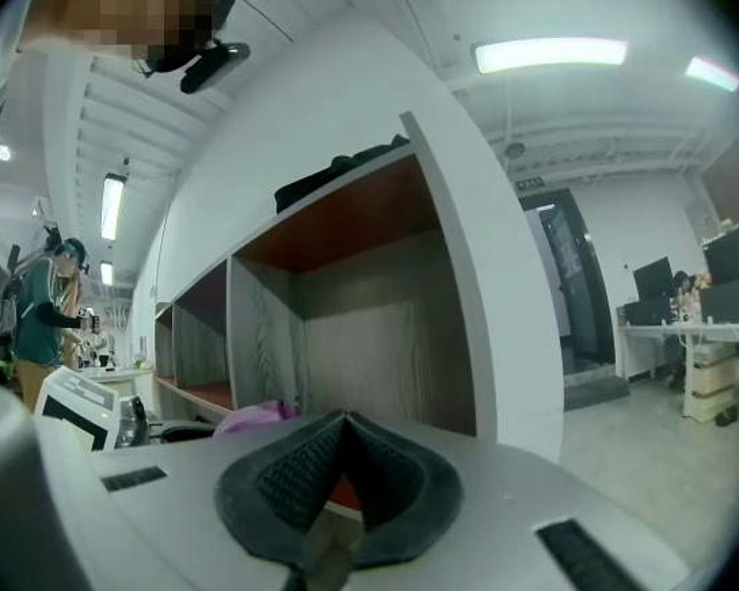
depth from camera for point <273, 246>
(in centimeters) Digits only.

24

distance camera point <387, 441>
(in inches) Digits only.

3

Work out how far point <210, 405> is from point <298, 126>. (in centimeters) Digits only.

67

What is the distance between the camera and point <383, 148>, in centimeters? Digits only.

21

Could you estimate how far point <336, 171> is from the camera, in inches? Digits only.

7

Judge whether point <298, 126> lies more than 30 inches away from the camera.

no

